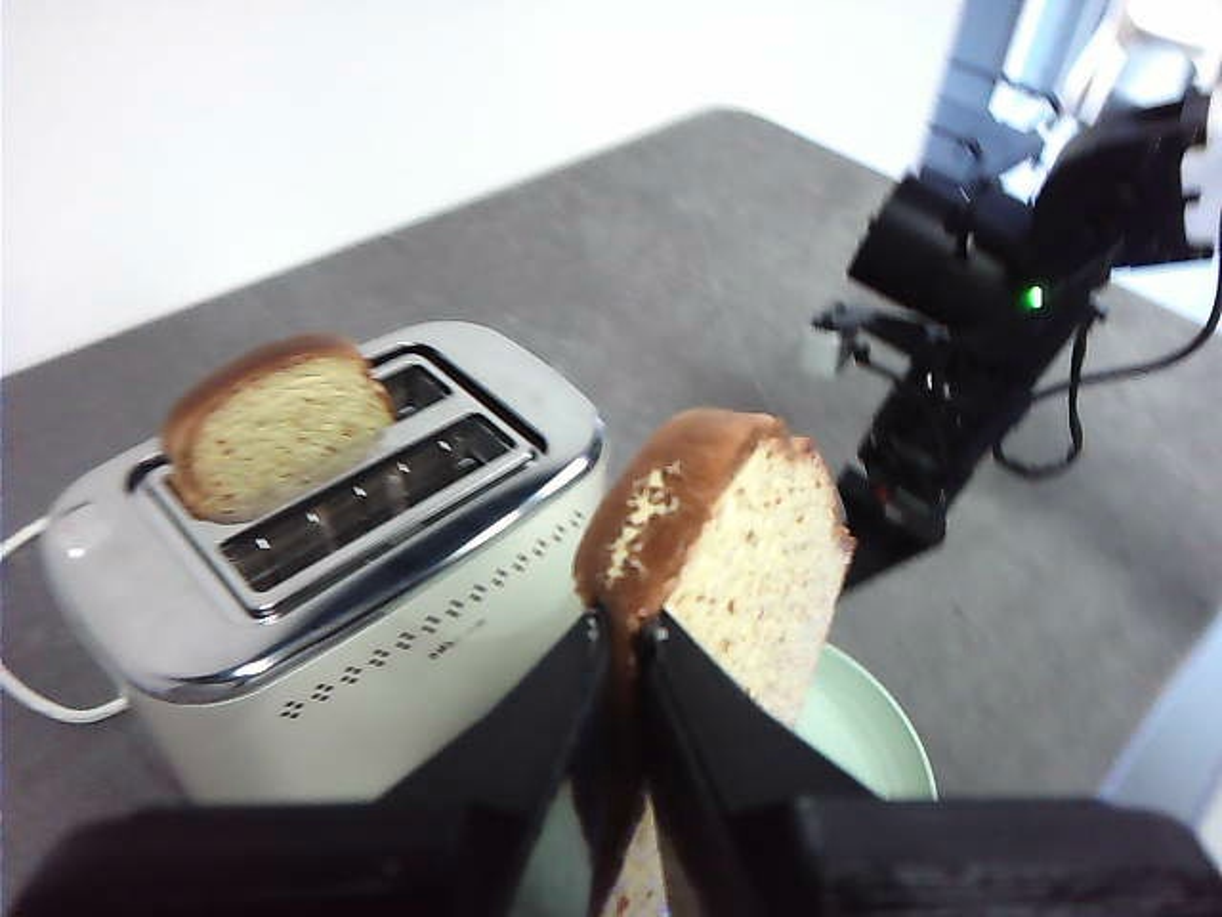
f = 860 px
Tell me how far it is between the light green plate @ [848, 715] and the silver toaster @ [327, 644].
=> 31.0 cm.
